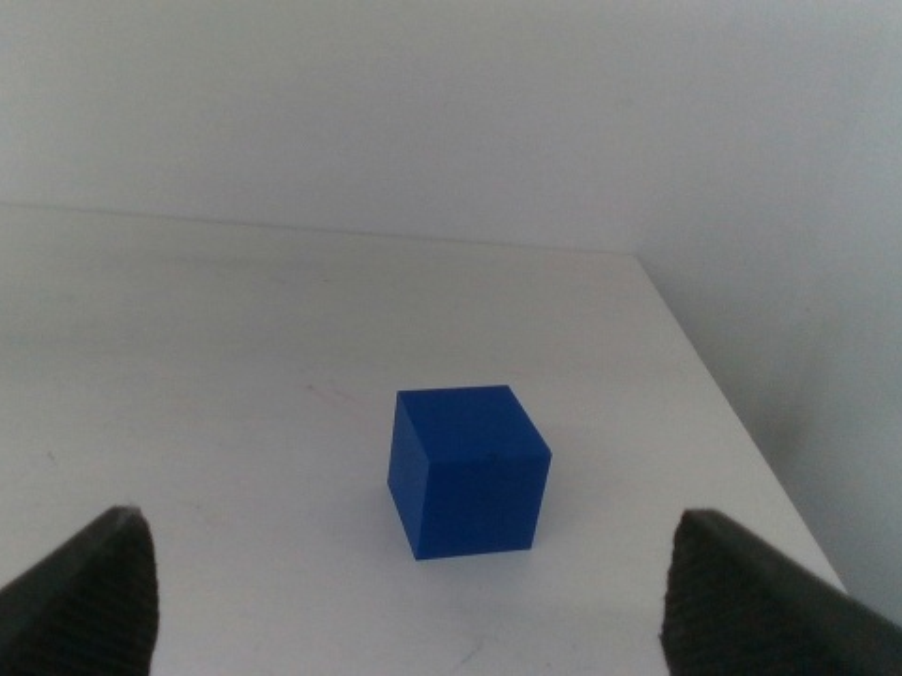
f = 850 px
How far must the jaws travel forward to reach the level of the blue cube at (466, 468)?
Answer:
About 18.9 cm
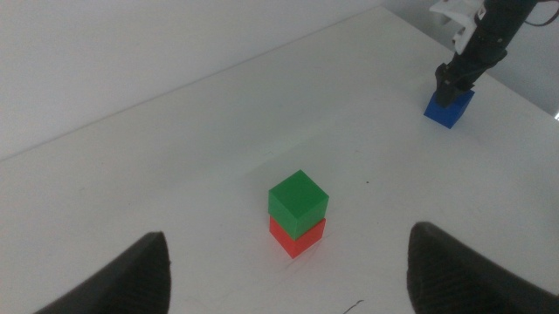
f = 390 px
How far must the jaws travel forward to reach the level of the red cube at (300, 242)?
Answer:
About 31.7 cm
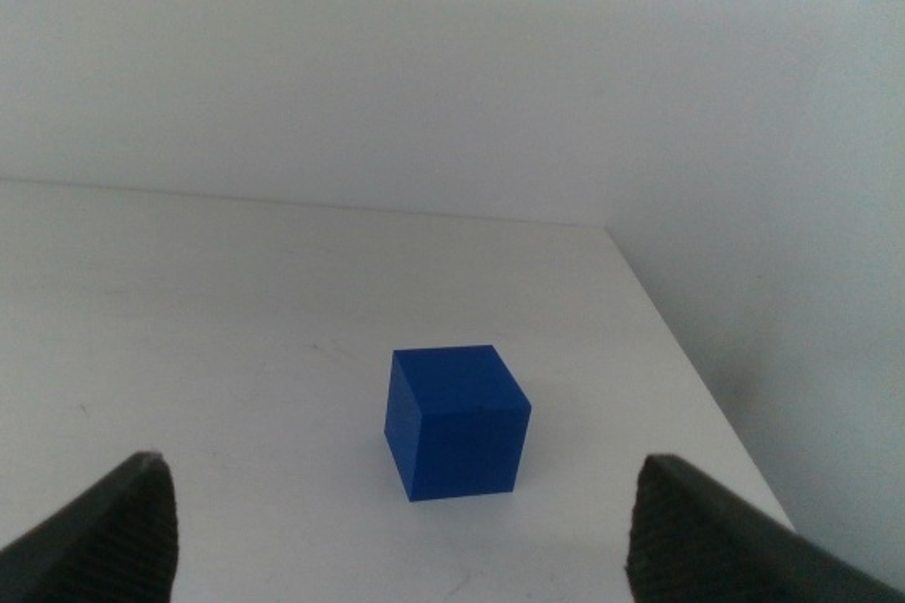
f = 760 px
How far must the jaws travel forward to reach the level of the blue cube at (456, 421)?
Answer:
About 18.8 cm
